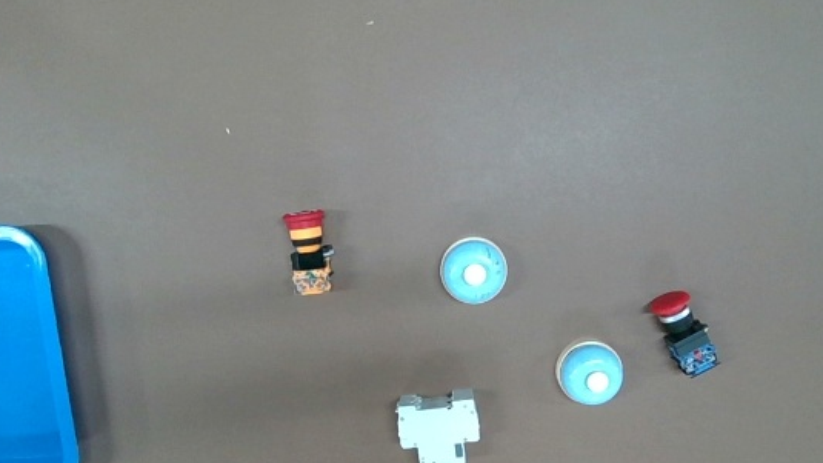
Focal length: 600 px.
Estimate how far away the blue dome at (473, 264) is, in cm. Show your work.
True size ≈ 6.2 cm
Opposite edges: (473, 237), (473, 303)
Apparent size = 303 - 237 = 66 px
Depth = focal length · true size / apparent size = 600 · 6.2 / 66 = 56.4 cm
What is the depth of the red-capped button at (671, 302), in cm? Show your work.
True size ≈ 3.7 cm
Opposite edges: (650, 310), (690, 297)
Apparent size = √((690 - 650)² + (310 - 297)²) = 42 px
Depth = focal length · true size / apparent size = 600 · 3.7 / 42 = 52.9 cm
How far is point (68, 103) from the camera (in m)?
0.557
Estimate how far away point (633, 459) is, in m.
0.613
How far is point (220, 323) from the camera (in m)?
0.591
